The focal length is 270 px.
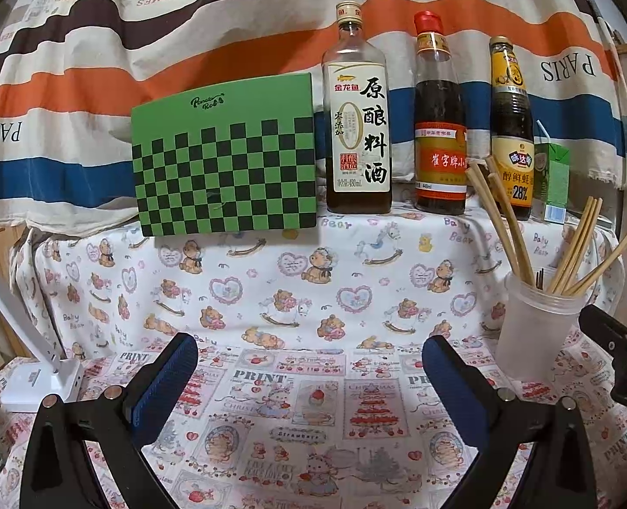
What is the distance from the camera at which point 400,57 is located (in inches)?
9.31

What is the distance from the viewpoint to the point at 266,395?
8.65 inches

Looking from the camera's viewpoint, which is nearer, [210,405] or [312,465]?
[312,465]

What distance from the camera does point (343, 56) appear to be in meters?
0.22

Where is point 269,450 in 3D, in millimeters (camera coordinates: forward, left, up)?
(160, 32, -148)

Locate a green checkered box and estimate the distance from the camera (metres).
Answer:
(226, 159), 0.203 metres

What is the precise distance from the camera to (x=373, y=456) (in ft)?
0.49

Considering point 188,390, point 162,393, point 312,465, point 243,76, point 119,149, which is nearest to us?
point 162,393

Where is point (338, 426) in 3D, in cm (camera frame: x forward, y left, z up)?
(18.4, -2.1, -13.9)

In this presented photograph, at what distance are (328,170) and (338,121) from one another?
0.172ft

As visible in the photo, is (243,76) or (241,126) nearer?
(241,126)

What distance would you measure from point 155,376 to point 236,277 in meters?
0.20

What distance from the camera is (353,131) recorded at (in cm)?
24.3

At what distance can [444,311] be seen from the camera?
0.27 meters

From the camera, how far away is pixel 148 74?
0.758 feet

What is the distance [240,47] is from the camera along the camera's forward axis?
0.24 metres

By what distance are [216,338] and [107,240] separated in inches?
7.19

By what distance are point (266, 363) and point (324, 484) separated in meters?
0.15
